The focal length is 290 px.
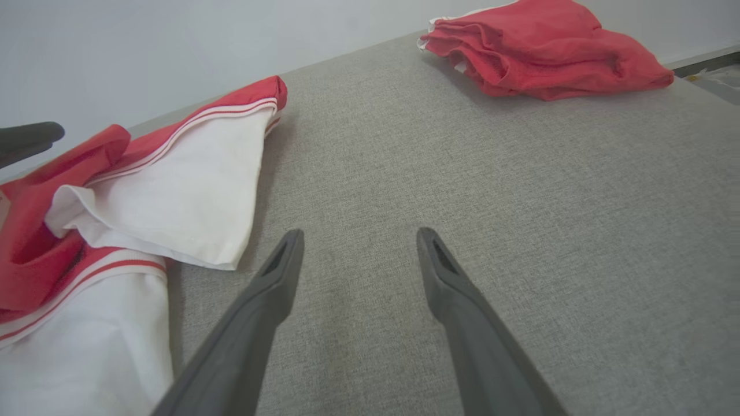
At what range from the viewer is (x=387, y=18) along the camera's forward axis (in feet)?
1.644

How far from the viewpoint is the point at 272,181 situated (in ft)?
0.688

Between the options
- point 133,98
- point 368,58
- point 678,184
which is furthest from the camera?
point 133,98

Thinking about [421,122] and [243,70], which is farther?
[243,70]

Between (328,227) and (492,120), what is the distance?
0.146 m

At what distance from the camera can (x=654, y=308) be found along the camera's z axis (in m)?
0.125

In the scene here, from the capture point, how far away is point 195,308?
16.0 centimetres

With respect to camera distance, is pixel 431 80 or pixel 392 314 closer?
pixel 392 314

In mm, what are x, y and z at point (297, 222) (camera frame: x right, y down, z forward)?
(-49, -4, 183)

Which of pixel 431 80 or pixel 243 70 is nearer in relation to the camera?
pixel 431 80

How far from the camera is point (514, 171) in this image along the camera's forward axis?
17.8 centimetres

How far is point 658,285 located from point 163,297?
0.829 feet

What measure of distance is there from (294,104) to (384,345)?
0.822ft

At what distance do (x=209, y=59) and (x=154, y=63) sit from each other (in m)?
0.094

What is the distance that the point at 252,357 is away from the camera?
6.8cm

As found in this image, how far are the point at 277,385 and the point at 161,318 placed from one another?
0.072m

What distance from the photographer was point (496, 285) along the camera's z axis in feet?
0.465

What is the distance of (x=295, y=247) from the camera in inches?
3.89

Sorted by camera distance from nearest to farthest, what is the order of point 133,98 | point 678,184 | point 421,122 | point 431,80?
point 678,184 < point 421,122 < point 431,80 < point 133,98

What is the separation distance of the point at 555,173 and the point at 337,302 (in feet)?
0.501

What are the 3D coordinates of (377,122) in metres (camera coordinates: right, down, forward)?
(0.005, -0.087, 0.232)

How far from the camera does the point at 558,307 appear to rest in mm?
132

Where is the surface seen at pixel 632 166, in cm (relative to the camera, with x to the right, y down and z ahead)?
(15.9, -3.8, 16.7)
